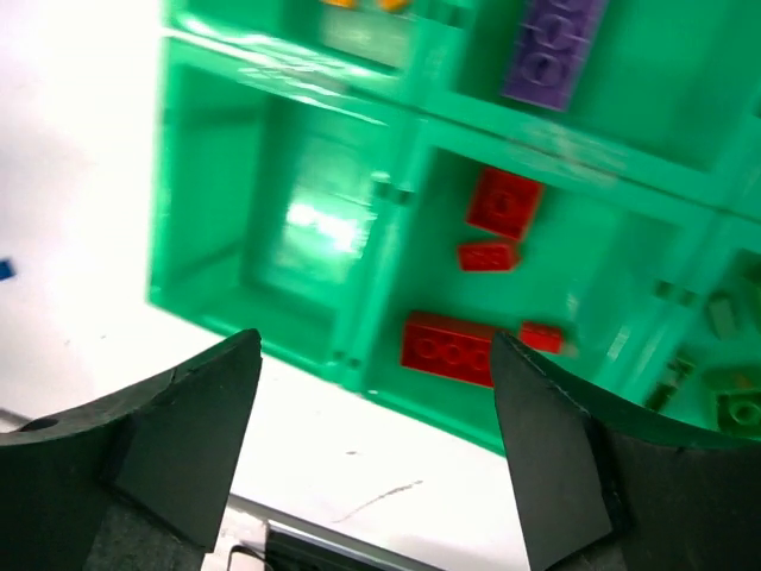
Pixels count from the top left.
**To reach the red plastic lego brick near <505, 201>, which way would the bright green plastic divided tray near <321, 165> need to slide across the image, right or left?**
right

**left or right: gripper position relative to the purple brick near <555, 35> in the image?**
left

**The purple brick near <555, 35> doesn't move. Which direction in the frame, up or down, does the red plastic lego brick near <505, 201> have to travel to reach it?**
up

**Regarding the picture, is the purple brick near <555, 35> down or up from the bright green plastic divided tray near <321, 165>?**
up

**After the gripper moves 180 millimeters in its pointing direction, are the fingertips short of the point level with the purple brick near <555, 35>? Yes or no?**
no

